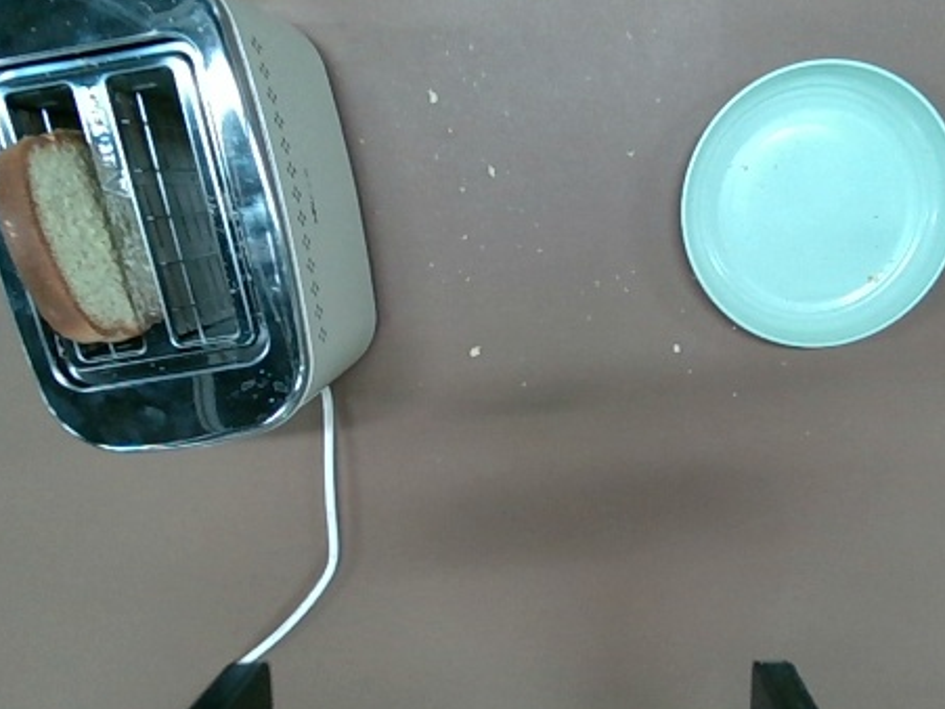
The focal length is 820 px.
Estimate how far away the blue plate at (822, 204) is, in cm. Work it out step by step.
True size ≈ 19.8 cm
Opposite edges: (719, 306), (925, 100)
Size in pixels = sqrt((925 - 719)^2 + (306 - 100)^2) = 291 px
Distance = focal length * true size / size in pixels = 820 * 19.8 / 291 = 55.8 cm
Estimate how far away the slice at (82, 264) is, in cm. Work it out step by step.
True size ≈ 10.2 cm
Opposite edges: (39, 135), (107, 340)
Size in pixels = sqrt((107 - 39)^2 + (340 - 135)^2) = 216 px
Distance = focal length * true size / size in pixels = 820 * 10.2 / 216 = 38.7 cm
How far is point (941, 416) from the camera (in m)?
0.625
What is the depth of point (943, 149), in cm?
56.2
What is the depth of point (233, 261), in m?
0.416
